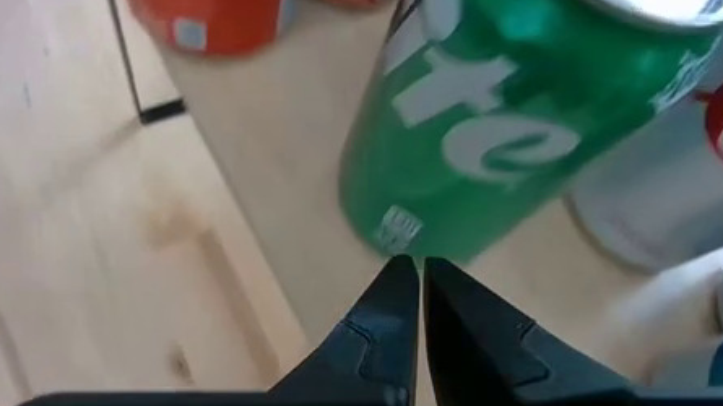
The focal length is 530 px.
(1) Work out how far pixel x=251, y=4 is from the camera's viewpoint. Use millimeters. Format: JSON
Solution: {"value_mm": 179}
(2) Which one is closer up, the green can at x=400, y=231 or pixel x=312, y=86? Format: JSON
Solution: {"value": "green can at x=400, y=231"}
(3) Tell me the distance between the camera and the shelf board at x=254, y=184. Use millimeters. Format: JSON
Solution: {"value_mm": 187}
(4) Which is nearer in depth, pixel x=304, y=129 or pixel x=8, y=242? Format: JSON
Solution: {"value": "pixel x=304, y=129"}
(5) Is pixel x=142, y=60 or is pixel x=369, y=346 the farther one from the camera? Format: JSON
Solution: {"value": "pixel x=142, y=60"}
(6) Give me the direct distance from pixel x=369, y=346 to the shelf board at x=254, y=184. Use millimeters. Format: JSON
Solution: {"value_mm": 127}
